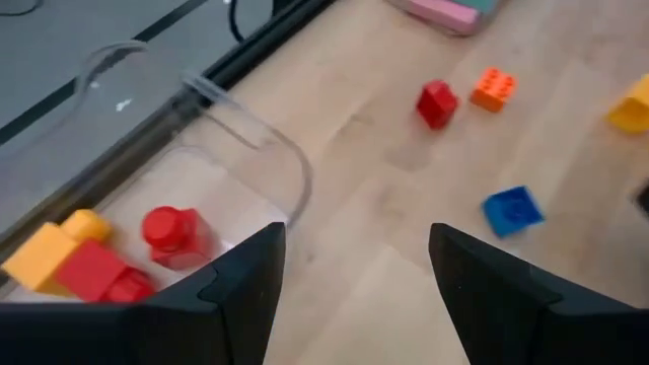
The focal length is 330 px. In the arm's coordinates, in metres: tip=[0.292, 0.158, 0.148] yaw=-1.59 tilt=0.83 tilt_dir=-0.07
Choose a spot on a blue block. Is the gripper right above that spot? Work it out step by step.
Blue block: pixel (512, 213)
Going straight down, the gripper lands at: (330, 304)
Error right in the image ≈ 0.144 m
Error up in the image ≈ 0.067 m
Image right, in the arm's axes = (cos(yaw), sin(yaw)) = (cos(-1.59), sin(-1.59)) = (-0.019, -1.000)
Image up, in the arm's axes = (-sin(yaw), cos(yaw)) = (1.000, -0.019)
Move = error right × image right + error up × image up = 0.144 × (-0.019, -1.000) + 0.067 × (1.000, -0.019) = (0.064, -0.145) m
Target = tip + move = (0.292, 0.158) + (0.064, -0.145) = (0.356, 0.013) m
Length of the move = √(0.064² + (-0.145)²) = 0.158 m
Lined up (within 0.02 m)? 0.158 ≥ 0.02, so no
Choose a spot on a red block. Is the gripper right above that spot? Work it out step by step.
Red block: pixel (438, 100)
Going straight down, the gripper lands at: (330, 304)
Error right in the image ≈ 0.092 m
Error up in the image ≈ 0.164 m
Image right, in the arm's axes = (cos(yaw), sin(yaw)) = (cos(-1.59), sin(-1.59)) = (-0.019, -1.000)
Image up, in the arm's axes = (-sin(yaw), cos(yaw)) = (1.000, -0.019)
Move = error right × image right + error up × image up = 0.092 × (-0.019, -1.000) + 0.164 × (1.000, -0.019) = (0.162, -0.095) m
Target = tip + move = (0.292, 0.158) + (0.162, -0.095) = (0.454, 0.063) m
Length of the move = √(0.162² + (-0.095)²) = 0.188 m
Lined up (within 0.02 m)? 0.188 ≥ 0.02, so no
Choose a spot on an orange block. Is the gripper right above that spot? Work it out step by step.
Orange block: pixel (497, 85)
Going straight down, the gripper lands at: (330, 304)
Error right in the image ≈ 0.157 m
Error up in the image ≈ 0.195 m
Image right, in the arm's axes = (cos(yaw), sin(yaw)) = (cos(-1.59), sin(-1.59)) = (-0.019, -1.000)
Image up, in the arm's axes = (-sin(yaw), cos(yaw)) = (1.000, -0.019)
Move = error right × image right + error up × image up = 0.157 × (-0.019, -1.000) + 0.195 × (1.000, -0.019) = (0.192, -0.161) m
Target = tip + move = (0.292, 0.158) + (0.192, -0.161) = (0.484, -0.003) m
Length of the move = √(0.192² + (-0.161)²) = 0.251 m
Lined up (within 0.02 m)? 0.251 ≥ 0.02, so no
